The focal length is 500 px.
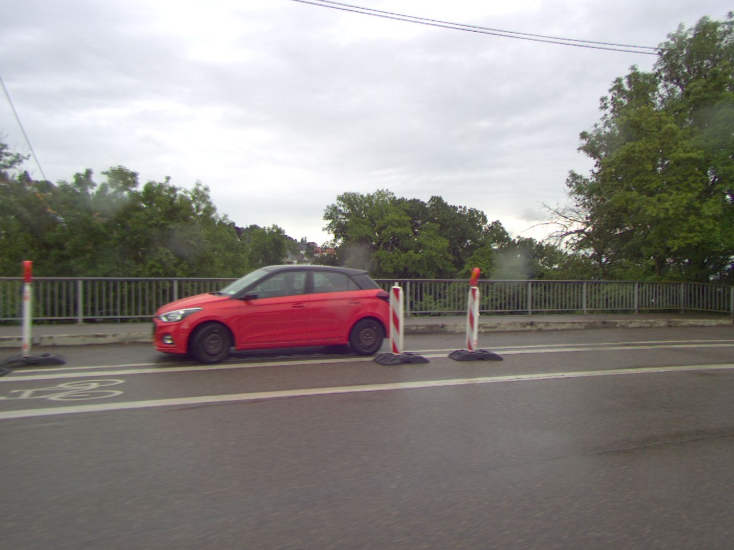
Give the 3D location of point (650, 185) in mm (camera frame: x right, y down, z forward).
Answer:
(9577, -2892, 17182)

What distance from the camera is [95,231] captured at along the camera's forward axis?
1154 inches

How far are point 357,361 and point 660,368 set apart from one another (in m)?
4.64

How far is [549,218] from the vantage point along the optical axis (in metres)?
21.6

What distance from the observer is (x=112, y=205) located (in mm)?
29190

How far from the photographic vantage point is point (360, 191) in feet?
198

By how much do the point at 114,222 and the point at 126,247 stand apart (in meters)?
1.73

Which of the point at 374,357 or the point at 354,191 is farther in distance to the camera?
the point at 354,191

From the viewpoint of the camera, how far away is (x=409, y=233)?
63.2 meters

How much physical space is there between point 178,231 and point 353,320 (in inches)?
1020

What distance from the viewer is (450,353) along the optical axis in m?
8.45

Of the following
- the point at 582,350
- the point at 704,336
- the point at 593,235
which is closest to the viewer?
the point at 582,350

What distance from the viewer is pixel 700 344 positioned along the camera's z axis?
10.2 m

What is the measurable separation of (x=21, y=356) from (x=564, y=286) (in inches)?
818

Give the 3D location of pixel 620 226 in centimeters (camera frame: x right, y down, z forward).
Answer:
(1057, -193, 2119)

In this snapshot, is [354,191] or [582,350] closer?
[582,350]

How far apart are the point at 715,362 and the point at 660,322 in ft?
17.4

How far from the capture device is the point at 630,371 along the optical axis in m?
7.53

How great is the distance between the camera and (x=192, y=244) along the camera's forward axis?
3292 cm

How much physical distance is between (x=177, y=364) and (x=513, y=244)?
67.9 metres

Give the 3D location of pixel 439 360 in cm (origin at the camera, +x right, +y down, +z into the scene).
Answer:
(117, 133, 812)

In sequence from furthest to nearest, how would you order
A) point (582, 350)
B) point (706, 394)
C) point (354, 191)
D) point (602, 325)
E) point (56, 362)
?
point (354, 191)
point (602, 325)
point (582, 350)
point (56, 362)
point (706, 394)

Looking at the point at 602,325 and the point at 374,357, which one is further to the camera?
the point at 602,325
